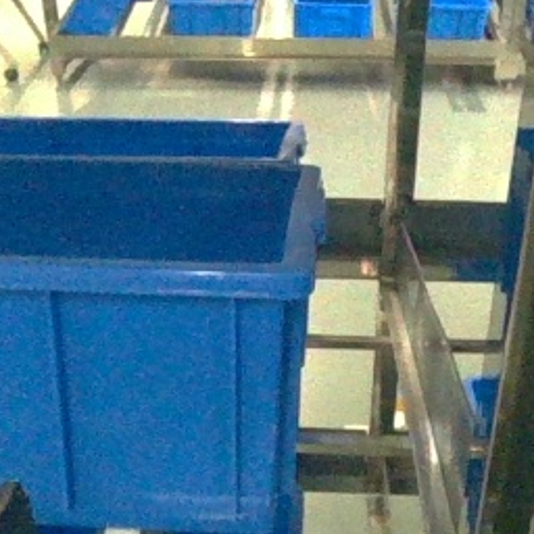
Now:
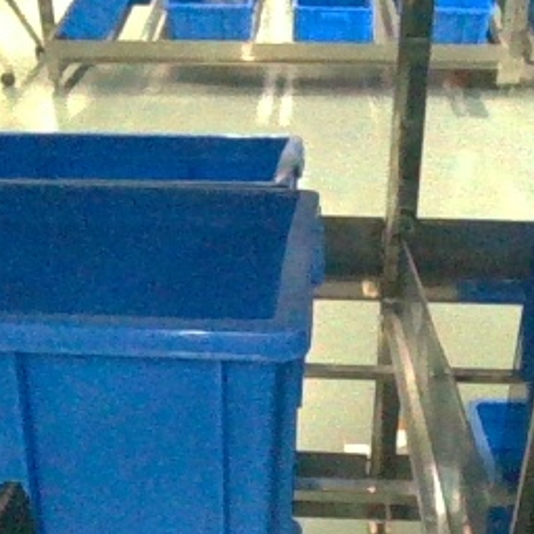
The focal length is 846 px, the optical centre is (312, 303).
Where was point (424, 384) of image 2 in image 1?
[420, 351]
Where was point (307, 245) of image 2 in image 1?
[311, 209]
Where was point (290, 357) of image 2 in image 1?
[297, 296]
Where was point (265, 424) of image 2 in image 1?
[274, 360]
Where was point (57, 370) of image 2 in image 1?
[86, 308]
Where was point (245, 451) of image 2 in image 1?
[255, 384]
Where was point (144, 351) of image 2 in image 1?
[166, 290]
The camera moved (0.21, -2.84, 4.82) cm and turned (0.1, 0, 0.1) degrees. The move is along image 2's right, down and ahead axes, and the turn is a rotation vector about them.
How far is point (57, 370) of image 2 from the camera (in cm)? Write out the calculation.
In image 1: (86, 308)
Lens distortion: small
With the camera's turn undone = (86, 308) rotated by (-0.1, 0, -0.1) degrees = (86, 310)
Parallax in y = 310 - 370 = -60 px
Pixels from centre = 310 - 303 = 7 px
Depth = (focal length · move down - pixels from centre · move ahead) / parallax = (846 · (-2.84) - 7 · 4.82) / (-60) = (-2402.64 - 33.74) / (-60) = -2436.38 / (-60) = 40.6 cm
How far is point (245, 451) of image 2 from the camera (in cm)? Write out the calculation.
In image 1: (255, 384)
Lens distortion: small
With the camera's turn undone = (255, 384) rotated by (-0.1, 0, -0.1) degrees = (255, 386)
Parallax in y = 386 - 451 = -65 px
Pixels from centre = 386 - 303 = 83 px
Depth = (focal length · move down - pixels from centre · move ahead) / parallax = (846 · (-2.84) - 83 · 4.82) / (-65) = (-2402.64 - 400.06) / (-65) = -2802.7 / (-65) = 43.1 cm
